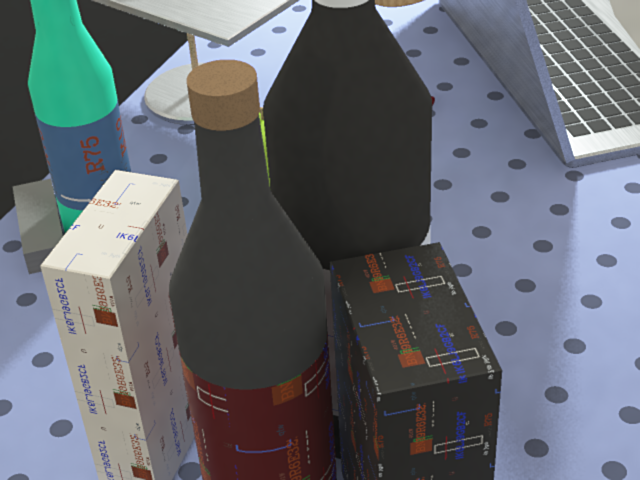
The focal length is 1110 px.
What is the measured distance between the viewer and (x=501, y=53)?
3.124 ft

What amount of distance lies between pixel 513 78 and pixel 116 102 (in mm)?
347

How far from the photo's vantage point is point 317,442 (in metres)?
0.58

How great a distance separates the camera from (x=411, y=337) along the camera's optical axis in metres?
0.53

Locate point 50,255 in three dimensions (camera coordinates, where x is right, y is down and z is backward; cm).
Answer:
(-13.9, 0.8, -57.5)

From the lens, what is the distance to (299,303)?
0.52m

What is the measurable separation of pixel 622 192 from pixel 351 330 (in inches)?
16.58

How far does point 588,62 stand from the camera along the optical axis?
3.354 ft

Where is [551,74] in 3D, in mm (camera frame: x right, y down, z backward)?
(210, -150, -1009)

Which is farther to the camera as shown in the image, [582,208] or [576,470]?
[582,208]

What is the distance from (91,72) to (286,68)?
266 millimetres

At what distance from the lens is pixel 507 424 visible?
0.71 meters

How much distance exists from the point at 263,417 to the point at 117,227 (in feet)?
0.42

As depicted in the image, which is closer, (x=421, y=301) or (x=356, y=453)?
(x=421, y=301)

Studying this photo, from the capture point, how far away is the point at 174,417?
2.210 feet

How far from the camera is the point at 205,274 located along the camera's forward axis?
512mm
